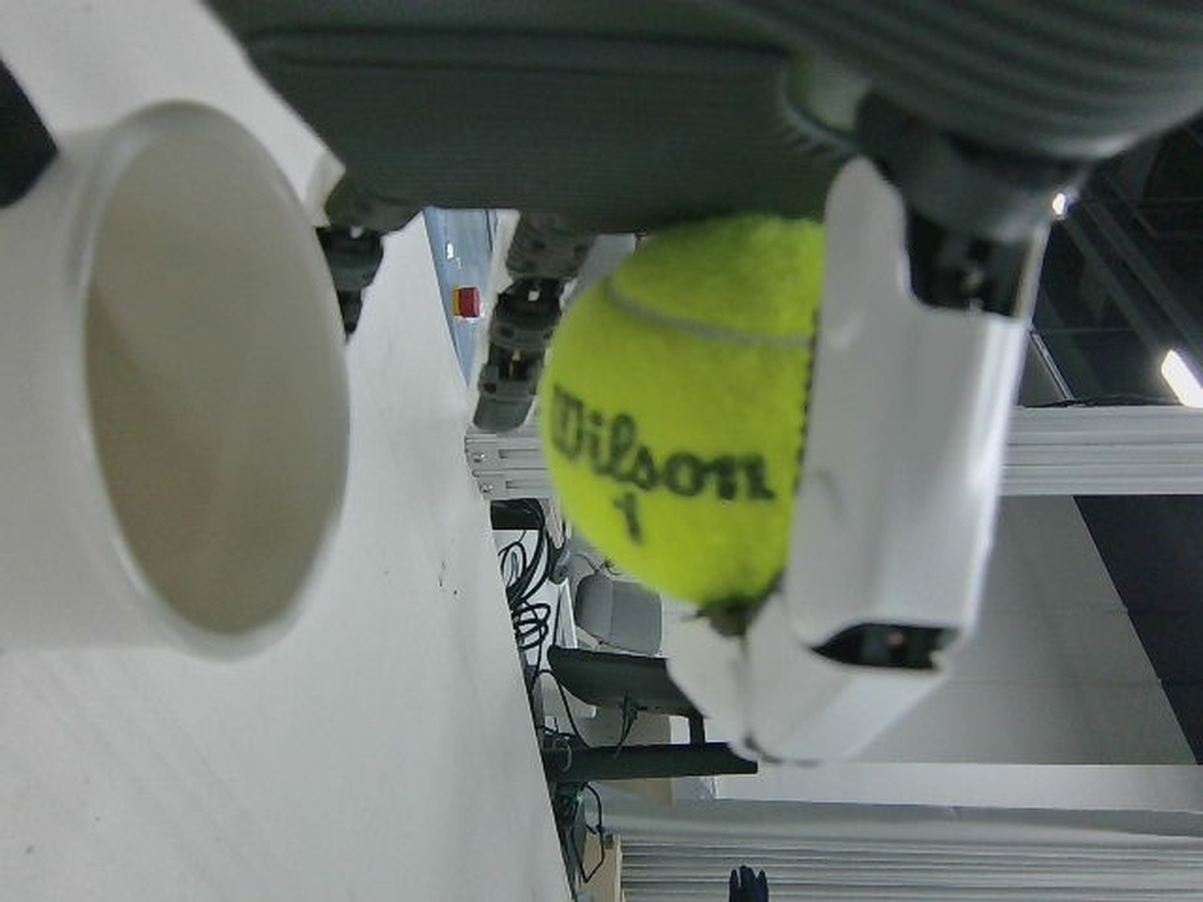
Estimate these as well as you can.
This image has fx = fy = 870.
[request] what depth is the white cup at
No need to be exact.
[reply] 19 cm
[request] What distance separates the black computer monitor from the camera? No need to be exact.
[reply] 100 cm
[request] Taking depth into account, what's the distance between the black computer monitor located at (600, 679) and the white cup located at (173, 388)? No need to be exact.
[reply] 86 cm
